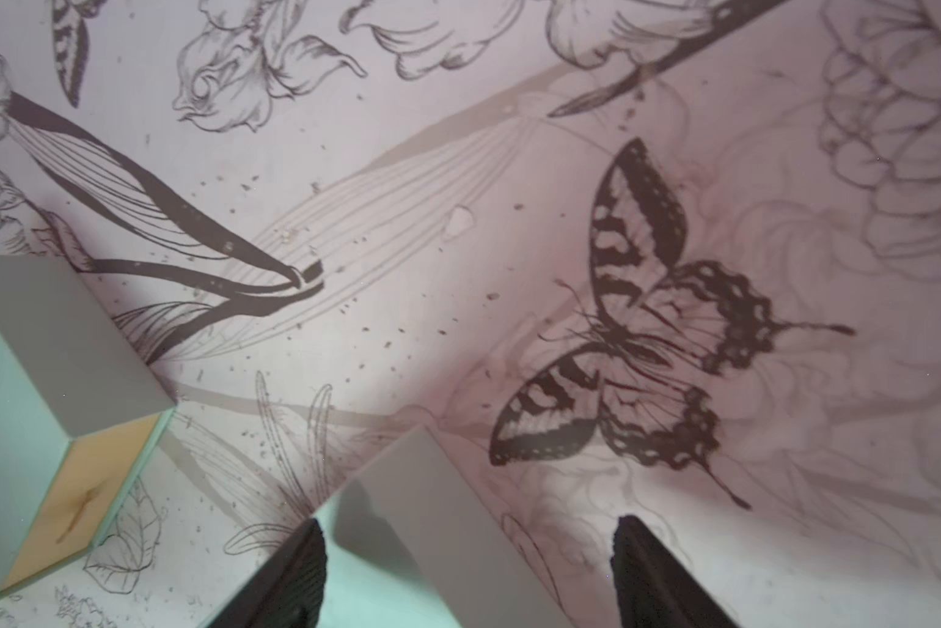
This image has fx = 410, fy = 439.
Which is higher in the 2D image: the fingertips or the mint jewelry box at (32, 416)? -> the mint jewelry box at (32, 416)
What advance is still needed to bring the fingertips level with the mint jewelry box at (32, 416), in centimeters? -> 4.6 cm
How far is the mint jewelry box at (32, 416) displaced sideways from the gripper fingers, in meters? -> left by 0.149 m
